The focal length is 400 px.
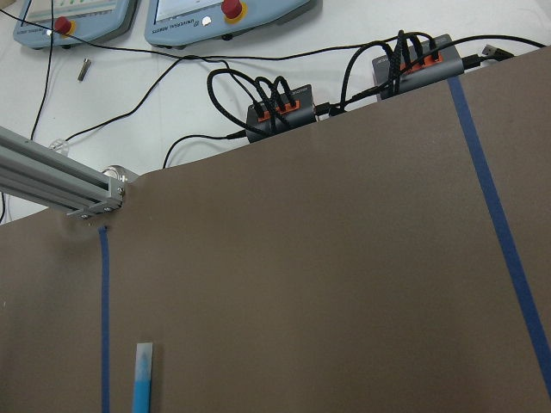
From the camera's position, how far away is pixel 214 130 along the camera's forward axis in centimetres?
58.6

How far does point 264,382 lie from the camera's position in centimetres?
35.6

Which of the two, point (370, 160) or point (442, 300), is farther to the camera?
point (370, 160)

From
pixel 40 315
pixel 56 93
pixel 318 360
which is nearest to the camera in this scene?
pixel 318 360

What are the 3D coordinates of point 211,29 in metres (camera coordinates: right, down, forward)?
(-0.097, -0.264, 0.596)

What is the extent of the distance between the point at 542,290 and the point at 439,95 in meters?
0.186

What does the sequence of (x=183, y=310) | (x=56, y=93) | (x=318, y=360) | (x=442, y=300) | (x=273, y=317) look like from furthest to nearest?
(x=56, y=93), (x=183, y=310), (x=273, y=317), (x=318, y=360), (x=442, y=300)

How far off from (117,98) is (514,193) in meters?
0.613

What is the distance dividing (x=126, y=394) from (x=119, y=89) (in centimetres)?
49.9

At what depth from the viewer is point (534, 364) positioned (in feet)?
0.945

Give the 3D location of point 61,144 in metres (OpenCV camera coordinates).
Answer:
(-0.379, -0.107, 0.703)

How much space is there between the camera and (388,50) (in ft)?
1.454

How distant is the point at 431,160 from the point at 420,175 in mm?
17

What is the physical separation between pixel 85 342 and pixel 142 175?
19.5 cm

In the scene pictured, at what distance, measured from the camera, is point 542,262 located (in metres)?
0.303

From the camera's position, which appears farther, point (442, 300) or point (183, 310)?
point (183, 310)

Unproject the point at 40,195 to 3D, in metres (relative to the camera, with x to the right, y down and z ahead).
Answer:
(-0.243, -0.010, 0.409)

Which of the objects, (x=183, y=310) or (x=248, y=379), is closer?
(x=248, y=379)

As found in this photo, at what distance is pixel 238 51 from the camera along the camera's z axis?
2.001 feet

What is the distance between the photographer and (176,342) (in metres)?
0.398

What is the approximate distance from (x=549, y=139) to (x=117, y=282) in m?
0.441

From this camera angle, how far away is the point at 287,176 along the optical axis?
1.320 feet

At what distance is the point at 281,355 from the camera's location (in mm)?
357
